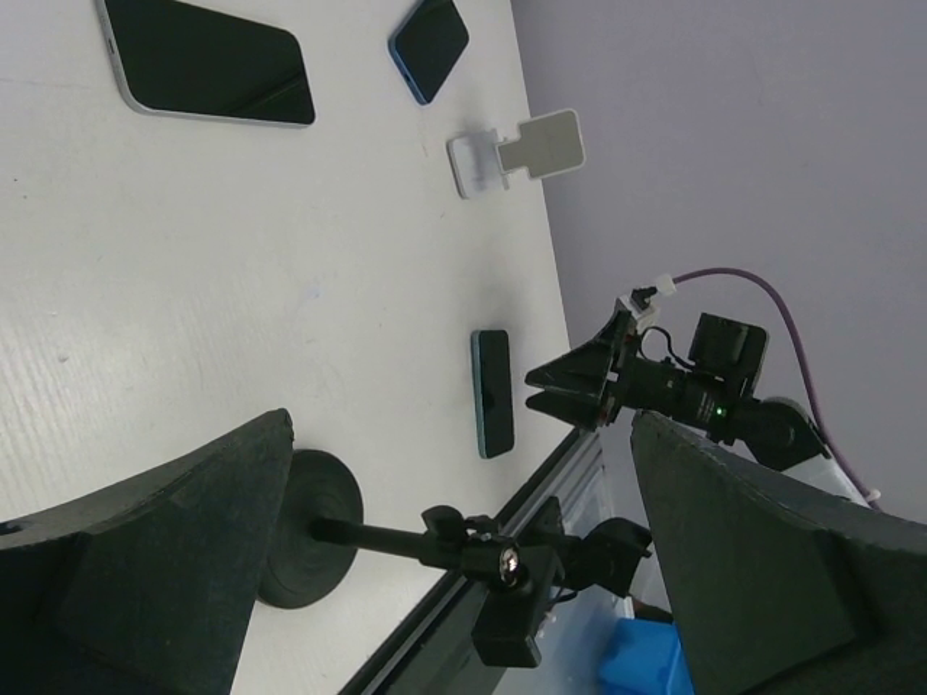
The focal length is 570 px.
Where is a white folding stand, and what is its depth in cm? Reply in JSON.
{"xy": [548, 148], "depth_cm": 62.7}
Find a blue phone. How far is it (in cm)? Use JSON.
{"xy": [429, 42], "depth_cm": 58.2}
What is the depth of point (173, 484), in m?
0.09
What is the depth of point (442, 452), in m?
0.58
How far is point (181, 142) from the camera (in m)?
0.35
